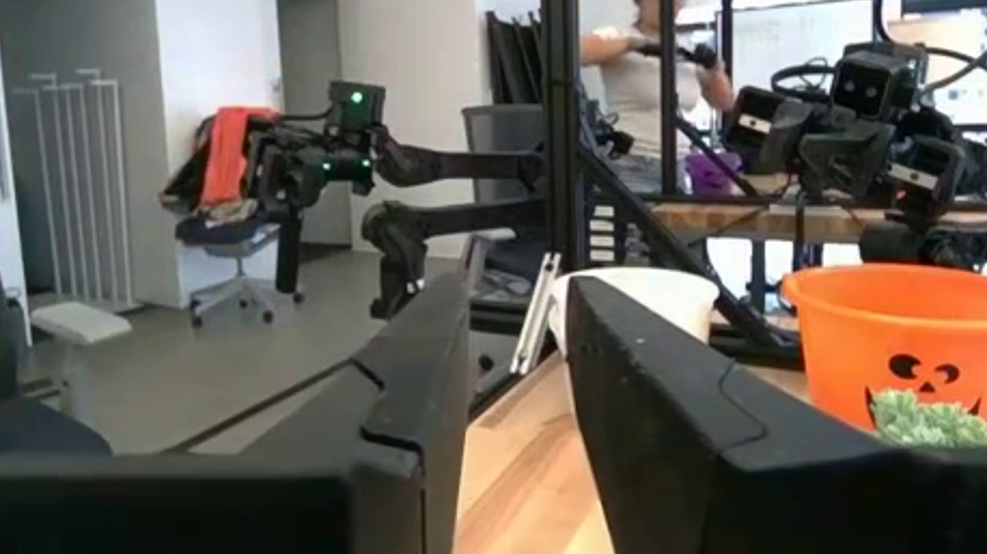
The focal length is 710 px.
in-plane offset from the gripper's centerline to the orange bucket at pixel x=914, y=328 ... right by 27cm; down by 18cm
the orange bucket forward distance from tips along the gripper's pointing direction ... 29cm
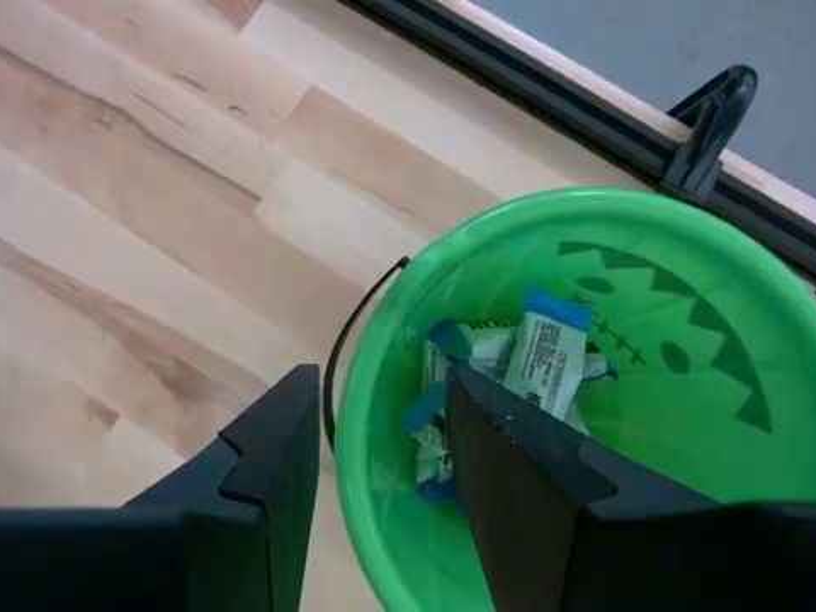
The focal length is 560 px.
the green bucket at pixel x=755, y=342 forward distance from tips along the gripper's pointing direction ... 8cm
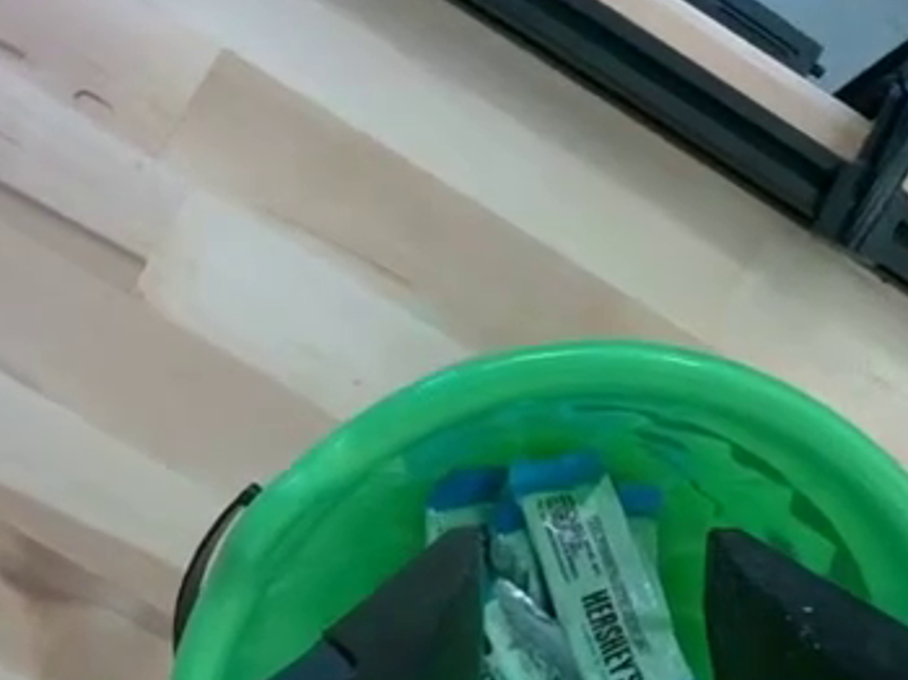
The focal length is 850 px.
the blue-and-white bars at pixel x=590, y=652 forward distance from tips along the gripper's pointing direction ... 12cm
